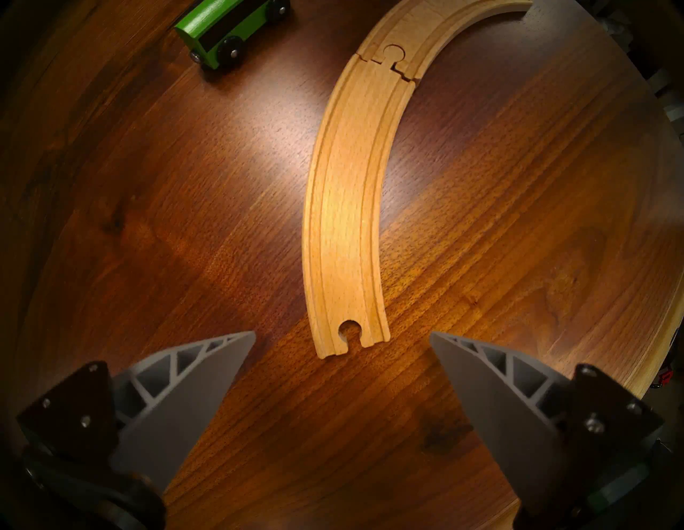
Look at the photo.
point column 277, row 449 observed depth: 0.148 meters
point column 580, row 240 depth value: 0.144 meters
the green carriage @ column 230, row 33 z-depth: 0.124 meters
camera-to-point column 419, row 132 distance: 0.144 meters
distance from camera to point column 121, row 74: 0.144 meters
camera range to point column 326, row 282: 0.134 meters
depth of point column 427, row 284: 0.145 meters
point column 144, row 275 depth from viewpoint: 0.146 meters
